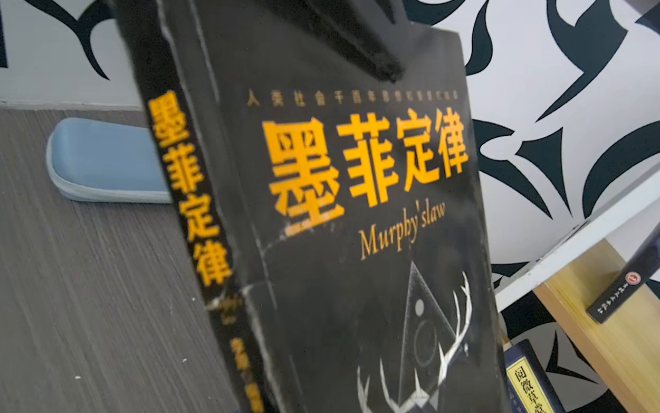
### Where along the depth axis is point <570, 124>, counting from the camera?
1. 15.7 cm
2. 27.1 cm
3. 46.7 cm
3

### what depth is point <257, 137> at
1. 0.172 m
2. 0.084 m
2

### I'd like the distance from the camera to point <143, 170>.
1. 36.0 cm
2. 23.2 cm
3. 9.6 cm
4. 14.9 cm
1

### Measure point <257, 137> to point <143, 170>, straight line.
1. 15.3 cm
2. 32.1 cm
2

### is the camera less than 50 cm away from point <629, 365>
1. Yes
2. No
1

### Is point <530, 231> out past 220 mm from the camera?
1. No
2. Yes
2

